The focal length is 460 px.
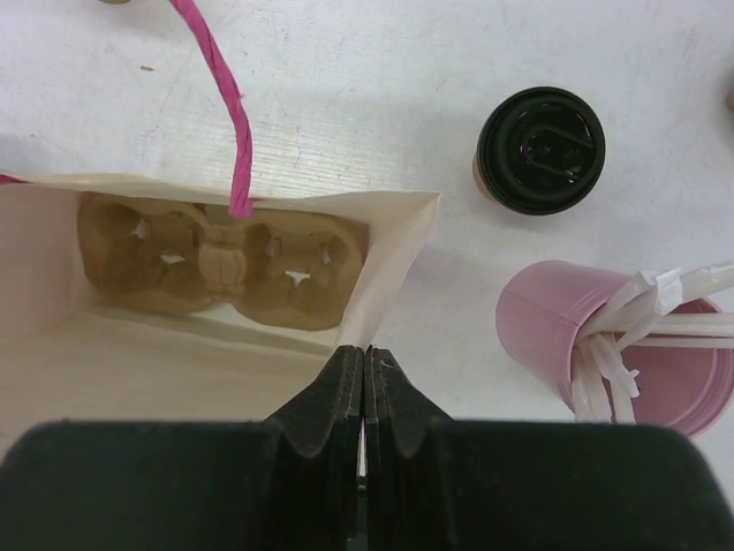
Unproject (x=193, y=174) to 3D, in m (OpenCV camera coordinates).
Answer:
(-0.160, -0.093, 0.414)

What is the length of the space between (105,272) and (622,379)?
0.378 metres

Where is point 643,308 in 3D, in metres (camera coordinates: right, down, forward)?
(0.150, 0.018, 0.245)

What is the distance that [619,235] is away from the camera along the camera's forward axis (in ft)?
1.366

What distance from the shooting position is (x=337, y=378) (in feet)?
0.339

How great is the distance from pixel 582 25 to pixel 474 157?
0.489ft

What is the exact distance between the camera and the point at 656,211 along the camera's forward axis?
1.356 ft

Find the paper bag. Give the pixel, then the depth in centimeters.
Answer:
[171, 355], 35.2 centimeters

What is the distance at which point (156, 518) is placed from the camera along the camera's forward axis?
2.8cm

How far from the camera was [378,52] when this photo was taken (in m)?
0.401

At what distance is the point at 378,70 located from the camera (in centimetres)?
40.2

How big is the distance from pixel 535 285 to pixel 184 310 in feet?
0.958

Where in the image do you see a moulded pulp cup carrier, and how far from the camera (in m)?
(221,259), 0.357 m

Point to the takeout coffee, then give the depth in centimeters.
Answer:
(538, 149), 31.0 centimeters

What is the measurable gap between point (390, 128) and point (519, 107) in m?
0.131

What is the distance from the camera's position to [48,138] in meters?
0.411

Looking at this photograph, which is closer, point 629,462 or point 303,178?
point 629,462

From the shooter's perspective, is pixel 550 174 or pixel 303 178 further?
pixel 303 178

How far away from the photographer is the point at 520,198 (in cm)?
32.0

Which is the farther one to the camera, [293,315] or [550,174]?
[293,315]
